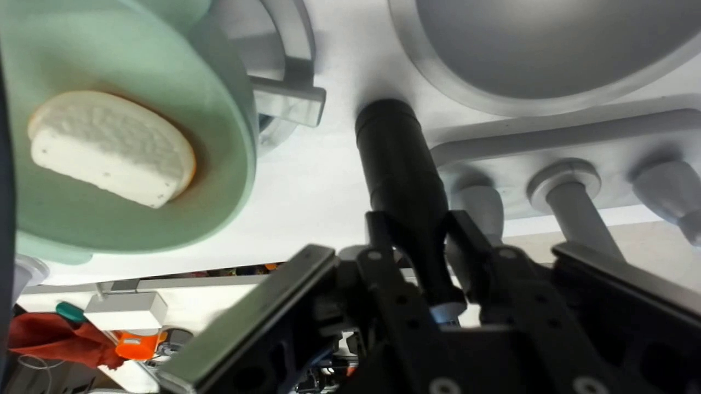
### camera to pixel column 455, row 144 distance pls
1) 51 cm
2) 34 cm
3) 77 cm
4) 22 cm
4

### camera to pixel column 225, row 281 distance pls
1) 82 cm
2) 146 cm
1

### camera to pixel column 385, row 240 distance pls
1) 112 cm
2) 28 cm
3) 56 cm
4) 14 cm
4

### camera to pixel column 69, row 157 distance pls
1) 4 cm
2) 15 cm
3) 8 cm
2

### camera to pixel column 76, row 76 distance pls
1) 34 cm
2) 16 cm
2

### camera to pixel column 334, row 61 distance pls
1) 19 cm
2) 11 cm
1

